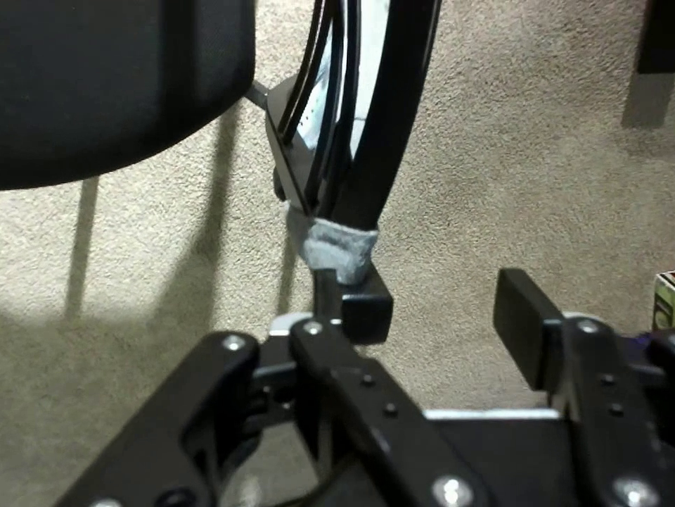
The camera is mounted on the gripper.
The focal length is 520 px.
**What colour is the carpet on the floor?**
The carpet is beige.

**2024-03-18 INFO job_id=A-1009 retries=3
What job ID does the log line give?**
A-1009

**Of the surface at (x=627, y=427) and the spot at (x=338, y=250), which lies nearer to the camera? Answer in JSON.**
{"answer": "surface at (x=627, y=427)"}

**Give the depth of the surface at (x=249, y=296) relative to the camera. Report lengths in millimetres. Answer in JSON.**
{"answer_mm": 1247}

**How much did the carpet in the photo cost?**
I can't tell the carpet's price from a photo.

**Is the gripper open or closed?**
It's open.

